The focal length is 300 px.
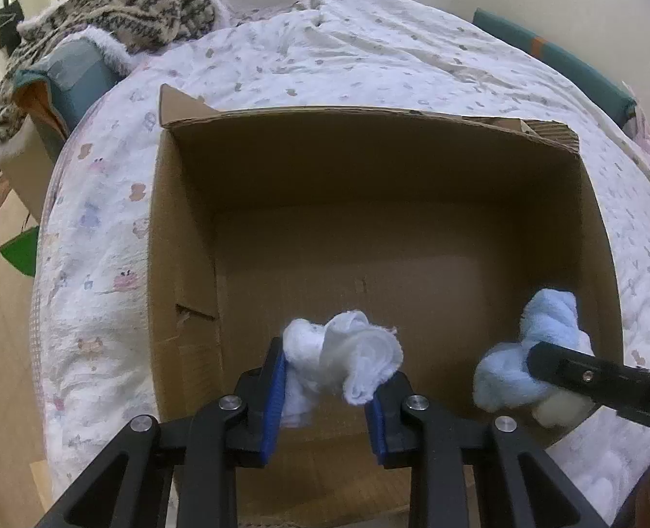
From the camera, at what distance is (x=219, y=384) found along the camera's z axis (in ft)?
0.575

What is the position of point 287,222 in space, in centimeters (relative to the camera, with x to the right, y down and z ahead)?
(-2.8, -3.1, 22.0)

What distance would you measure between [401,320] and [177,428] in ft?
0.565

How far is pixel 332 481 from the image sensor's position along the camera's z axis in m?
0.121

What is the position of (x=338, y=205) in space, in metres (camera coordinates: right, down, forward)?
(0.010, -0.045, 0.228)

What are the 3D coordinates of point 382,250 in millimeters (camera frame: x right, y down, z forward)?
(44, -10, 224)

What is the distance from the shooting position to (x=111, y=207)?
25.6 centimetres

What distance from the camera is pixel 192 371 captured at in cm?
12.9

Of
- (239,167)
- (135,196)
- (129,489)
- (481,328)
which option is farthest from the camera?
(135,196)

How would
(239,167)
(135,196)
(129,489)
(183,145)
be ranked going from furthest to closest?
(135,196)
(239,167)
(183,145)
(129,489)

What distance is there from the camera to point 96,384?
0.171 m

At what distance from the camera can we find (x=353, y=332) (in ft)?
0.324

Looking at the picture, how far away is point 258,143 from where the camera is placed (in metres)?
0.142

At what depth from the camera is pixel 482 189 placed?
219mm

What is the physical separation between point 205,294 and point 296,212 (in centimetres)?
9.2

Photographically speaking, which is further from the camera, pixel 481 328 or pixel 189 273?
pixel 481 328

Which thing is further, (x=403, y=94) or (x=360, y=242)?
(x=403, y=94)

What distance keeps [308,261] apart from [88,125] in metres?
0.360

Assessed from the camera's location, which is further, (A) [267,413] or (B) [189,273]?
(B) [189,273]

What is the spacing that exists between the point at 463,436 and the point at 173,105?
0.185m

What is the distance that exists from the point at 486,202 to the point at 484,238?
0.036 metres

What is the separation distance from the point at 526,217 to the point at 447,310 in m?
0.124

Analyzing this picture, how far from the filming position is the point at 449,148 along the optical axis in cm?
16.2
